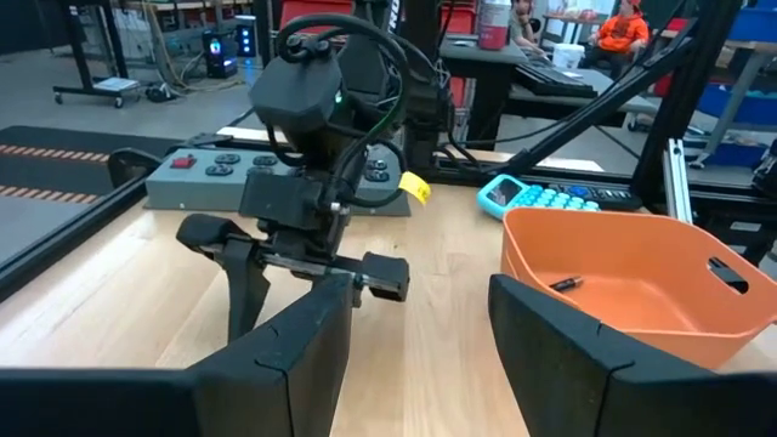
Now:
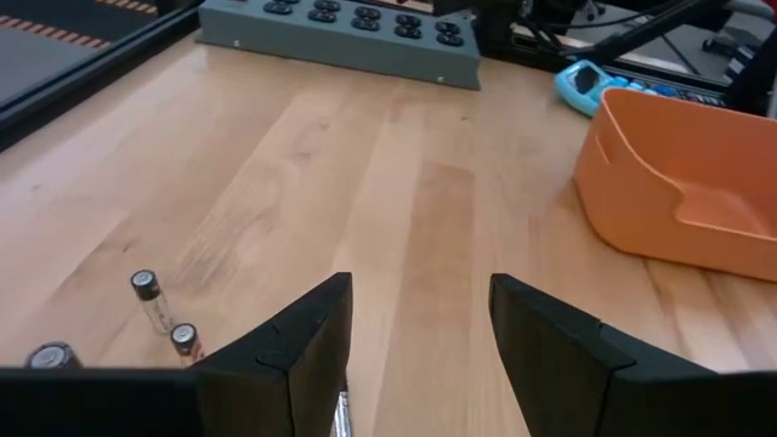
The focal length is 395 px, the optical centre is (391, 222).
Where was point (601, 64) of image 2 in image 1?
[519, 175]
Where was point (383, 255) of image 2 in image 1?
hidden
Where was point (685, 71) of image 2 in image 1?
[597, 166]
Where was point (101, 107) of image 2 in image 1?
[41, 289]
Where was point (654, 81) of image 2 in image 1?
[568, 183]
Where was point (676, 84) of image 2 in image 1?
[588, 182]
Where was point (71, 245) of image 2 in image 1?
out of view
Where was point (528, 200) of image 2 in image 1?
[458, 321]
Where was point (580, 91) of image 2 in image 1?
[502, 203]
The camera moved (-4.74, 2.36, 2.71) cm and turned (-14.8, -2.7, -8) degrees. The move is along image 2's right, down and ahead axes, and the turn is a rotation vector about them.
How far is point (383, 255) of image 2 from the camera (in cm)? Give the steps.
Match in image 1: hidden, so can't triangulate
Depth ≈ 27.3 cm
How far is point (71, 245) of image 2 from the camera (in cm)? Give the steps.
Match in image 1: out of view, so can't triangulate
Depth ≈ 23.7 cm
